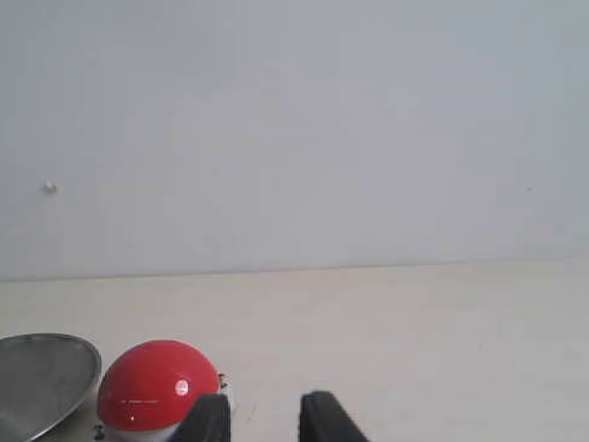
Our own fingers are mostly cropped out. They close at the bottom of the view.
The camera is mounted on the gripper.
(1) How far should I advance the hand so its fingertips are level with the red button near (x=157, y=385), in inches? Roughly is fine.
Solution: 10 inches
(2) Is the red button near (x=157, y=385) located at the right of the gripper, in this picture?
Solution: no
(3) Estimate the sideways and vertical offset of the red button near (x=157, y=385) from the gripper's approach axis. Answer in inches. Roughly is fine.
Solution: 3 inches left, 6 inches down
